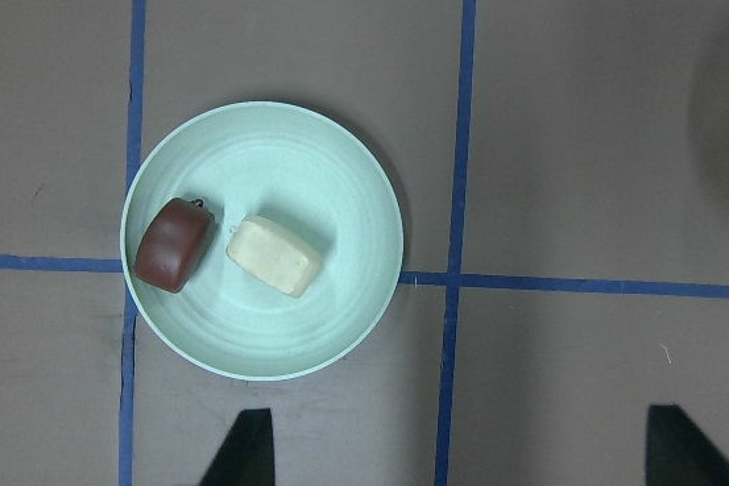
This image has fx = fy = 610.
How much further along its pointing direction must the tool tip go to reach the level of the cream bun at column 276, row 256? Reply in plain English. I'd say 0.258 metres.
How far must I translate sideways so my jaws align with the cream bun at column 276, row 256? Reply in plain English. 0.103 metres left to line up with the cream bun at column 276, row 256.
